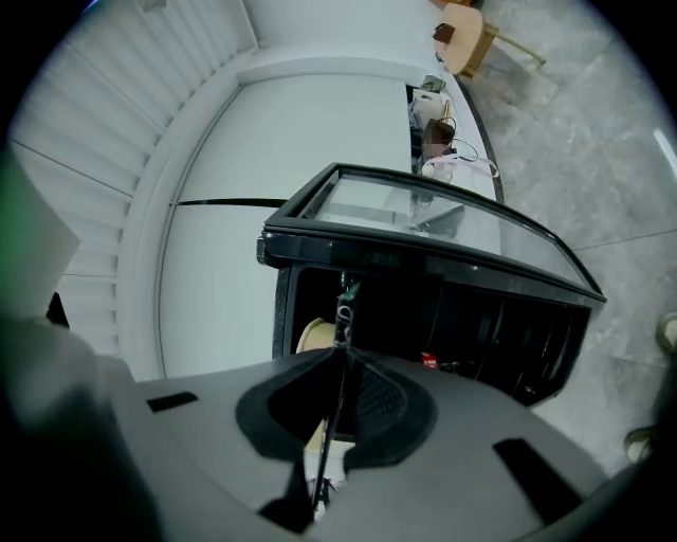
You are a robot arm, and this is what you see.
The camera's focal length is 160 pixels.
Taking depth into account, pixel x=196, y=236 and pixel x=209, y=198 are 0.323 metres apart.
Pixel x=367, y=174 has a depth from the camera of 0.401 metres.
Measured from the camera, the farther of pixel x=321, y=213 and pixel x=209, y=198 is pixel x=209, y=198.
